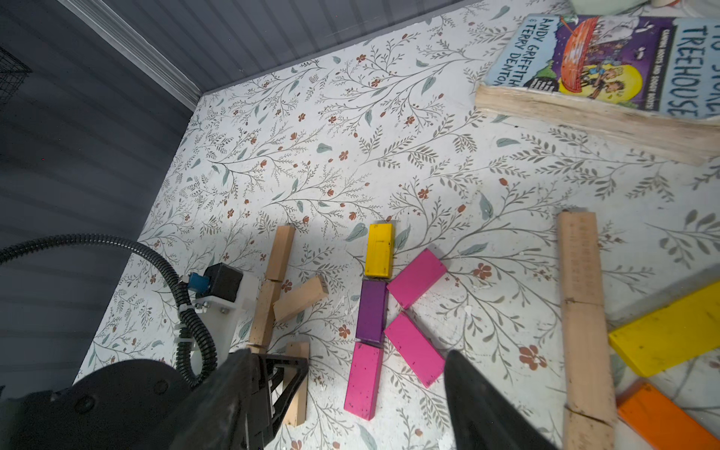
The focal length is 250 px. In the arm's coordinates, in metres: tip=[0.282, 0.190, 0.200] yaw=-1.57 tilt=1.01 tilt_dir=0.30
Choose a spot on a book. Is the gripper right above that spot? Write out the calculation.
Book: pixel (603, 65)
Spot straight below the gripper: (429, 362)
Error right in the picture ≈ 0.206 m
Error up in the picture ≈ 0.244 m
Picture right, in the arm's axes = (cos(yaw), sin(yaw)) = (cos(-1.57), sin(-1.57)) = (0.001, -1.000)
Picture up, in the arm's axes = (-sin(yaw), cos(yaw)) = (1.000, 0.001)
Move = error right × picture right + error up × picture up = 0.206 × (0.001, -1.000) + 0.244 × (1.000, 0.001) = (0.244, -0.206) m
Goal = tip + move = (0.282, 0.190) + (0.244, -0.206) = (0.526, -0.016) m
Length of the move = √(0.244² + (-0.206)²) = 0.319 m
Lined up (within 0.02 m)? 0.319 ≥ 0.02, so no
